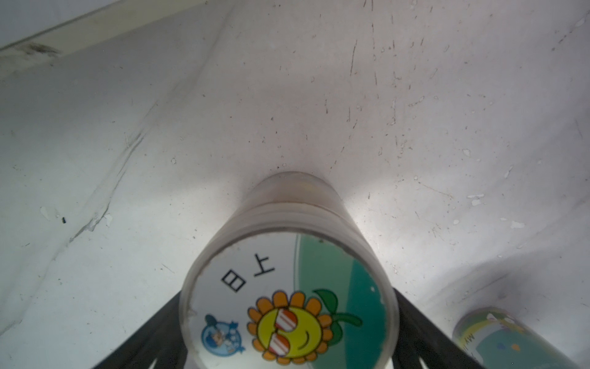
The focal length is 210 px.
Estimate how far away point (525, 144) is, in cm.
14.0
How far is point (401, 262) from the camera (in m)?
0.16
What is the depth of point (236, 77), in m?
0.14
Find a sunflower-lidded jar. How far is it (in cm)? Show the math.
Position in the image: (287, 297)
Edge pixels: (189, 270), (383, 270)
Span in pixels = 383 - 189 = 194 px
Physical span ~ 7.0 cm
Distance = focal length * physical span / span in pixels = 210 * 7.0 / 194 = 7.6 cm
